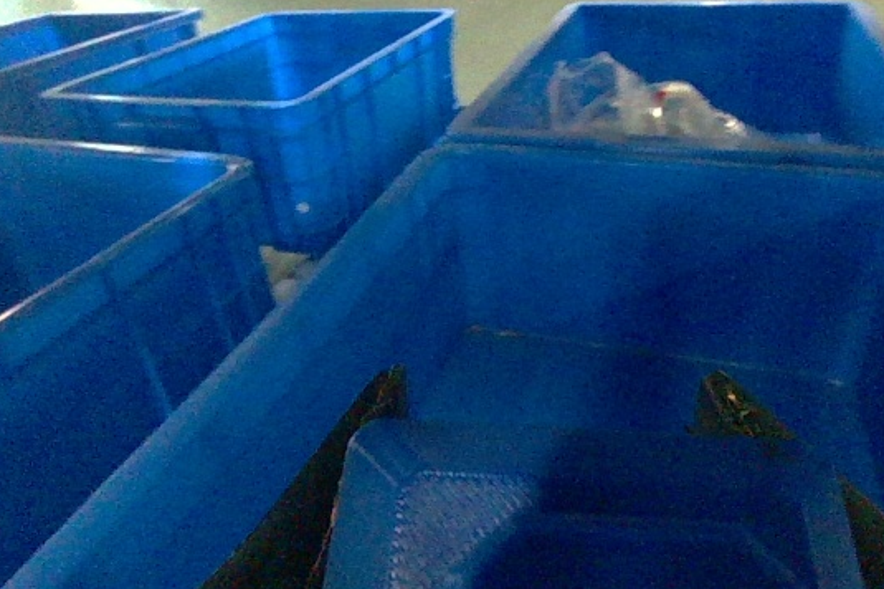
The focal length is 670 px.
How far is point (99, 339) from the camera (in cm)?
37.0
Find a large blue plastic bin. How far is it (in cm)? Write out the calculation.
Pixel: (484, 530)
Edges: (336, 526), (848, 526)
Span in pixels = 848 - 336 = 512 px
Physical span: about 4.9 cm
Distance = focal length * physical span / span in pixels = 670 * 4.9 / 512 = 6.4 cm
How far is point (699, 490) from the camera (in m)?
0.068
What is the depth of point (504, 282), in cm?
51.3
